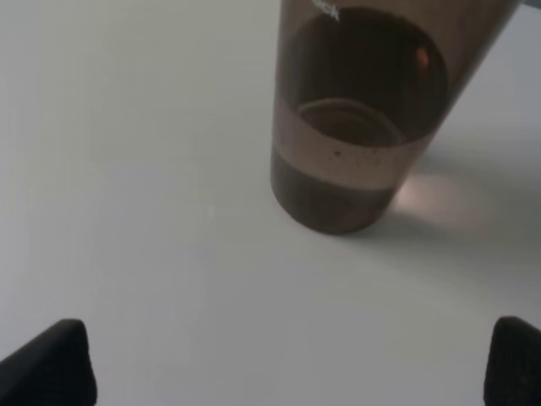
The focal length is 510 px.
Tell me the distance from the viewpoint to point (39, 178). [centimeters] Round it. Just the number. 27
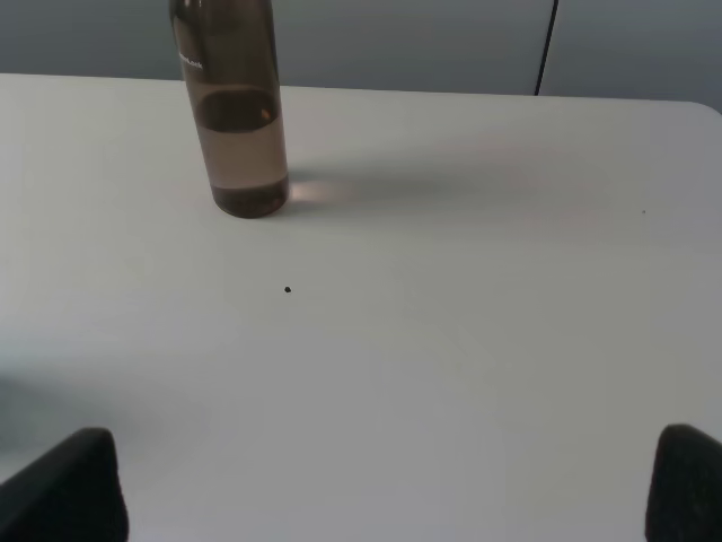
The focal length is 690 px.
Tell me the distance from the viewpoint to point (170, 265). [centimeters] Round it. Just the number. 49
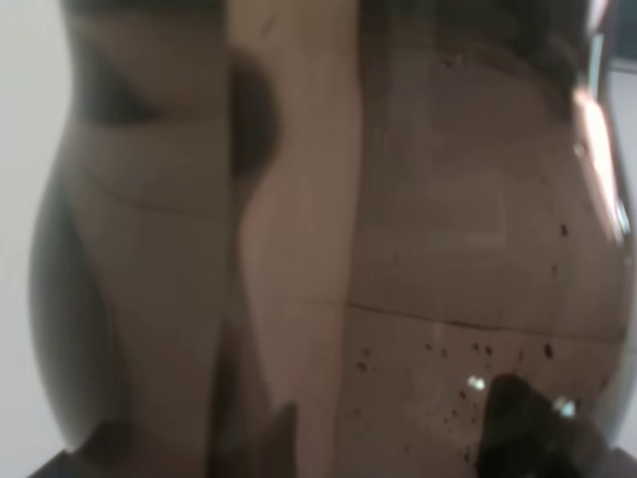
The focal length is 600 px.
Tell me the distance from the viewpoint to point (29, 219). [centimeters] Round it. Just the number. 21
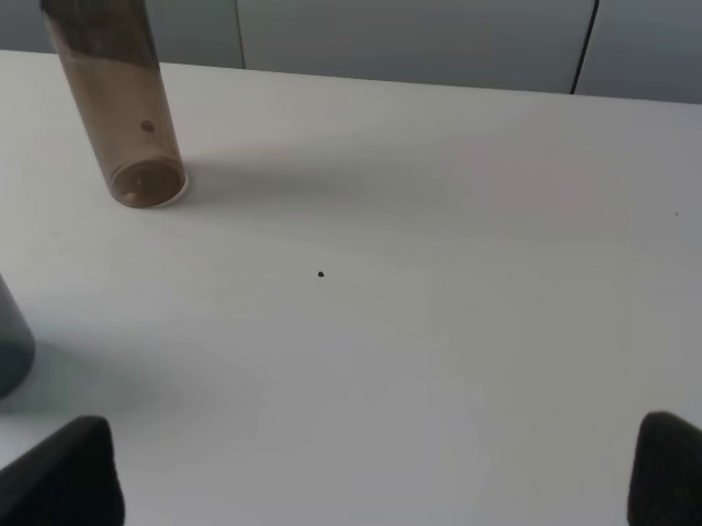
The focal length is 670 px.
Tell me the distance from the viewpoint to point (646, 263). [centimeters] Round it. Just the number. 49
